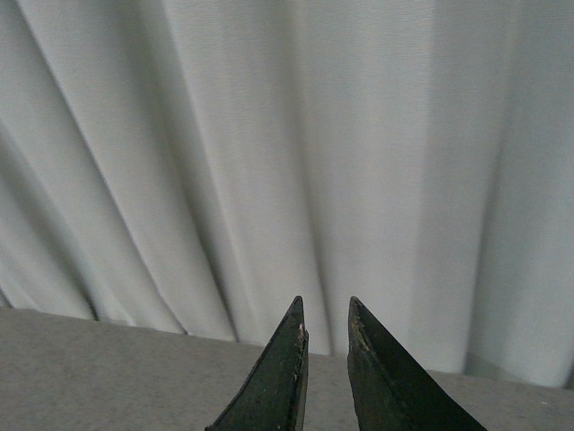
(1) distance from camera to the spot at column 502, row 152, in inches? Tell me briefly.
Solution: It's 12.6 inches away.
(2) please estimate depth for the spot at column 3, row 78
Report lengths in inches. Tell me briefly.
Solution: I'd say 14.3 inches.
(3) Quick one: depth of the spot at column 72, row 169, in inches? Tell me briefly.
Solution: I'd say 16.5 inches.
